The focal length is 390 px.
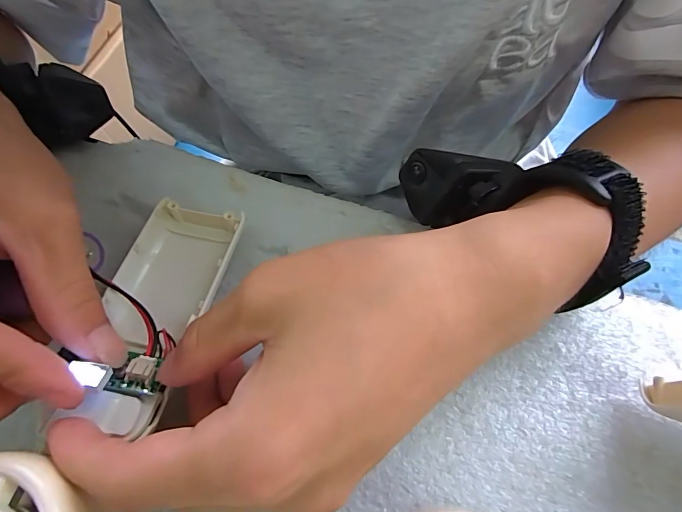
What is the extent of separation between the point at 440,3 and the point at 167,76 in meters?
0.200

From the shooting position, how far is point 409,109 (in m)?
0.203

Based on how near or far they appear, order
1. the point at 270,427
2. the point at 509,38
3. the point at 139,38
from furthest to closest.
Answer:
the point at 139,38, the point at 509,38, the point at 270,427

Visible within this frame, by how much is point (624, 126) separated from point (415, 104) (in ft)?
0.381

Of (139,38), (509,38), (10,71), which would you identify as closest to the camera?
(509,38)

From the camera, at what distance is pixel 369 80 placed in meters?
0.214

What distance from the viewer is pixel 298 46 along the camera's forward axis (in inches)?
8.03

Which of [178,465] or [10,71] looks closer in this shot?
[178,465]

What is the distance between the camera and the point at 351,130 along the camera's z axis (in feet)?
0.769

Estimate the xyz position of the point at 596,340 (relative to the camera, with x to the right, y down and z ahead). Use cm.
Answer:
(10.9, 3.6, 16.6)

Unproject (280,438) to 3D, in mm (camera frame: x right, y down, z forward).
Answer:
(-14, 42, 92)

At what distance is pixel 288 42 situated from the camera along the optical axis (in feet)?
0.662

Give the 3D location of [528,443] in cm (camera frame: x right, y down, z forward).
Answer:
(7.2, 7.1, 14.9)

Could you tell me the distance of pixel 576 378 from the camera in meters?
0.160

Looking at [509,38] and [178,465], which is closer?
[178,465]

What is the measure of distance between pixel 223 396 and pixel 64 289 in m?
0.067

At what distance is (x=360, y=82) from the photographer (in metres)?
0.215

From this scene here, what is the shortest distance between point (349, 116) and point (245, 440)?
188 mm

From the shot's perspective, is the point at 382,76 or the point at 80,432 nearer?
the point at 80,432

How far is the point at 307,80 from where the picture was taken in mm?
222

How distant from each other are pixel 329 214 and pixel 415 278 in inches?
3.96

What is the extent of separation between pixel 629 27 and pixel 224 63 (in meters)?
0.204

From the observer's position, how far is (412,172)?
0.595 ft
